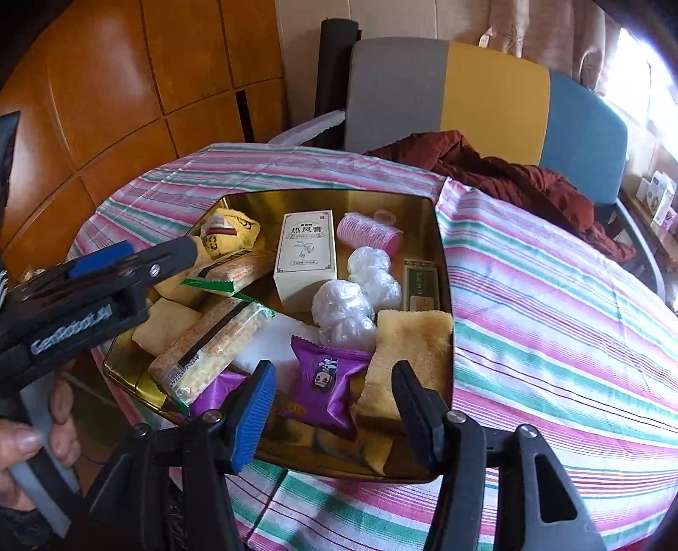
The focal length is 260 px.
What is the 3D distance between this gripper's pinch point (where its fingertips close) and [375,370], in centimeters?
4.0

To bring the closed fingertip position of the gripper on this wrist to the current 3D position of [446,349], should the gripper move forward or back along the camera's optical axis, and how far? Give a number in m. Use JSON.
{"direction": "forward", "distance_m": 0.027}

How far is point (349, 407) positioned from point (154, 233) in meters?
0.448

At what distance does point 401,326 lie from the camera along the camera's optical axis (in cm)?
16.8

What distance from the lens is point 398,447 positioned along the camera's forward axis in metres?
0.166

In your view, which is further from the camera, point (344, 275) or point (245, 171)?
point (245, 171)

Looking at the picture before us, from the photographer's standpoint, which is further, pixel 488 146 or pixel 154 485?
pixel 488 146

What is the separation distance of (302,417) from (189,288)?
0.175 m

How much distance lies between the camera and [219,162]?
0.561m

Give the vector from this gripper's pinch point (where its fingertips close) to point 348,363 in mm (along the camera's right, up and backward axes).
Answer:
(9, -7, -35)

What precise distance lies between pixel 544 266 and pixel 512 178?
0.271 m

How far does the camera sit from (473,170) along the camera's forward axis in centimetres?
47.3

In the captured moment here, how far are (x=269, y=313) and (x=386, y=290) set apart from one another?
0.097 metres

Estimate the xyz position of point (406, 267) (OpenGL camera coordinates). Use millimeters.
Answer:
(67, 26, -231)

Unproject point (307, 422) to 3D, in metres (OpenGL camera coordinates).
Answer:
(-0.017, -0.087, -0.165)

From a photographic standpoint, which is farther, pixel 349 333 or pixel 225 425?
pixel 349 333

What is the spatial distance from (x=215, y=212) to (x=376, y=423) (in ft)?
0.942

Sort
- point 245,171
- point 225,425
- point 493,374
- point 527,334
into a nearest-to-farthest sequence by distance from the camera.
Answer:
point 225,425
point 493,374
point 527,334
point 245,171

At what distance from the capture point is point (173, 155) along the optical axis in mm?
774

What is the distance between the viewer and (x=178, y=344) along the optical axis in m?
0.175

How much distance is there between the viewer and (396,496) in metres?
0.140

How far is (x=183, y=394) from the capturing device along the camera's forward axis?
142mm

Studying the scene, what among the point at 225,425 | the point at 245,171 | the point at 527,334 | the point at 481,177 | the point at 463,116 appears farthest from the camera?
the point at 463,116

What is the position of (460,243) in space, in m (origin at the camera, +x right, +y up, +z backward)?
(0.163, 0.067, -0.301)

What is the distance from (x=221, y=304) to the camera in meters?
0.208

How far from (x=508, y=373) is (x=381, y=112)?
97.5cm

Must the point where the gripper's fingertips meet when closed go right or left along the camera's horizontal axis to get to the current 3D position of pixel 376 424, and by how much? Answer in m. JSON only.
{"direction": "right", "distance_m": 0.029}
